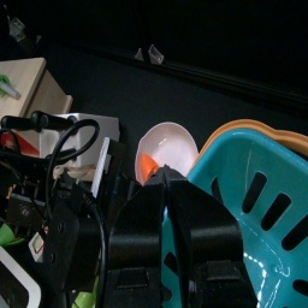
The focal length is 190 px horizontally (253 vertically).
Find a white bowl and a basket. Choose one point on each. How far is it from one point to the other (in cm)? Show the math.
White bowl: at (167, 147), depth ≈ 37.1 cm
Basket: at (257, 180), depth ≈ 25.4 cm
Gap in the image plane ≈ 12.0 cm
Depth gap = 37.1 - 25.4 = 11.7 cm
Total distance = sqrt(gap in the image plane^2 + depth gap^2) = sqrt(12.0^2 + 11.7^2) = 16.8 cm
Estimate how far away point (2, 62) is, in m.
0.458
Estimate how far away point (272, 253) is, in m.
0.277
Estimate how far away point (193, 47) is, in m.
0.391
